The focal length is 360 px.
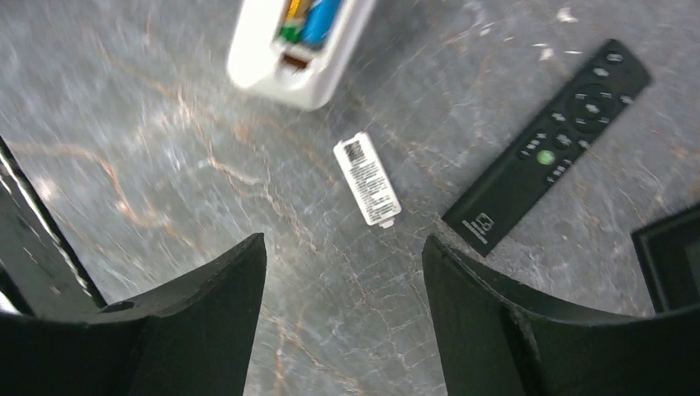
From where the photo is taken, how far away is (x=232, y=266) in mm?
105

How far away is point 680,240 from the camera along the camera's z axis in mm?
228

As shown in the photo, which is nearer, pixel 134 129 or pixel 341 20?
pixel 341 20

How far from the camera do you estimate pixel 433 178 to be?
234 mm

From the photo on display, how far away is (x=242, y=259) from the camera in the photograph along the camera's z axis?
11.4 centimetres

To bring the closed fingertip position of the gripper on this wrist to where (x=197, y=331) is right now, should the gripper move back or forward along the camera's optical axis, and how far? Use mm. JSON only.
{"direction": "back", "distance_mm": 69}

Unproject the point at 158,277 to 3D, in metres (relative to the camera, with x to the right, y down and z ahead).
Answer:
(-0.126, 0.052, 0.237)

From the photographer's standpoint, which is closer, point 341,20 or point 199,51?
point 341,20

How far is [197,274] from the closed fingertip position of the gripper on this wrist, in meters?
0.07

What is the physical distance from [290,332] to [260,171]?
0.370 feet

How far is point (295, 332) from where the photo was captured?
24.6cm

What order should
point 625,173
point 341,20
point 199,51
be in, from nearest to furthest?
point 341,20 → point 199,51 → point 625,173

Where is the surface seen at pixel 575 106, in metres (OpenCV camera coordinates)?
(0.139, -0.057, 0.216)

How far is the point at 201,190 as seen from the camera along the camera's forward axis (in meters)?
0.23

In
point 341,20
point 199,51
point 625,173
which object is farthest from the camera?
point 625,173

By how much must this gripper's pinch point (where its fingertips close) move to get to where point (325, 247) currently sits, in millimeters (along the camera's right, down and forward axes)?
(-13, 16, 88)

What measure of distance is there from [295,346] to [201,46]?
0.20 meters

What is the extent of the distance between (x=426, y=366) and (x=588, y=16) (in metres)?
0.26

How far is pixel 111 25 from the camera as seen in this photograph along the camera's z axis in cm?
21.3

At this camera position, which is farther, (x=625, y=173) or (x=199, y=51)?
(x=625, y=173)

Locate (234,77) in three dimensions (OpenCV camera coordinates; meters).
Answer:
(-0.049, -0.053, 0.153)

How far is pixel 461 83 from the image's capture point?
0.739ft

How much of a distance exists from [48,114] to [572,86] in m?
0.32

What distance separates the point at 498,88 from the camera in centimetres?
22.6

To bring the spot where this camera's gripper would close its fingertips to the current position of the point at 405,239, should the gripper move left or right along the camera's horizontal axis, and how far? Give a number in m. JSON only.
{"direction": "right", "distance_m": 0.040}

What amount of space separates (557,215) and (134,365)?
255 mm
